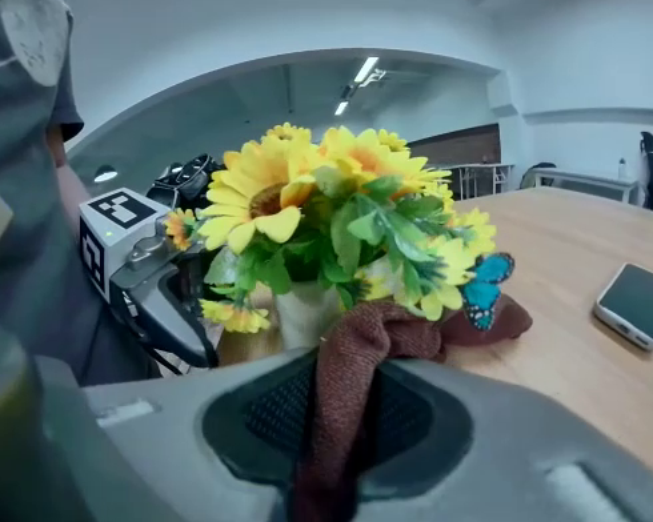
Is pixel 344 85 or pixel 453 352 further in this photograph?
pixel 344 85

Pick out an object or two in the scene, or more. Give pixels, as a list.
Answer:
- blue butterfly (487, 285)
- rust-brown cloth (361, 360)

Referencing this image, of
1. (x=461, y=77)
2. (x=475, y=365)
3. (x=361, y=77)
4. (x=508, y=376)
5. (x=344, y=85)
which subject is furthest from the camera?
(x=344, y=85)

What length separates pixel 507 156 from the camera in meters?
2.083

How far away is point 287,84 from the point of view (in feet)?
12.085

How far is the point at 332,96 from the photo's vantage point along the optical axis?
14.403 feet

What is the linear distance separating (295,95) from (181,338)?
6.009 metres

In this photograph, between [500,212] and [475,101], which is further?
[475,101]

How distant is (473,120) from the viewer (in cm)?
245.5

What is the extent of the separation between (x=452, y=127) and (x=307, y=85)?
11.366 ft

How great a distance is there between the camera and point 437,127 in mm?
3325

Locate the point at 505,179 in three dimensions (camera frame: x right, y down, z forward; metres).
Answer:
(2.682, -1.208, 2.209)

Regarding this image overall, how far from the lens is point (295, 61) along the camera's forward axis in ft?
4.944

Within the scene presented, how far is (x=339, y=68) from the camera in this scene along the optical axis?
10.438ft

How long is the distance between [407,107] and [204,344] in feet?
18.976

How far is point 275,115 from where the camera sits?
4679 mm

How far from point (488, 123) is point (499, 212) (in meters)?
3.510

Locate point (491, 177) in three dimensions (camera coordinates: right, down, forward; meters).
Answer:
(2.768, -1.386, 2.594)
